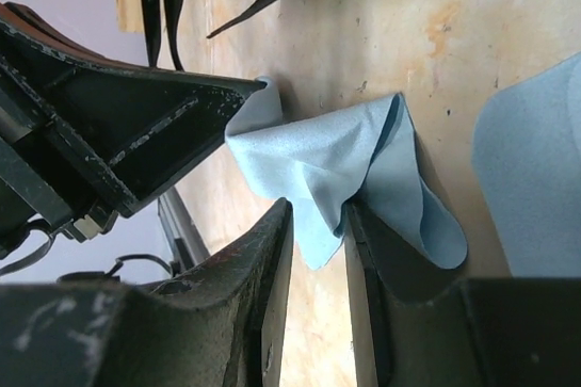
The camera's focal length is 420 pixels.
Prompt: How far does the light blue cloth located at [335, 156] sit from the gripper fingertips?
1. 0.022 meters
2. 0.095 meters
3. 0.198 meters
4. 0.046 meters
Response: 1

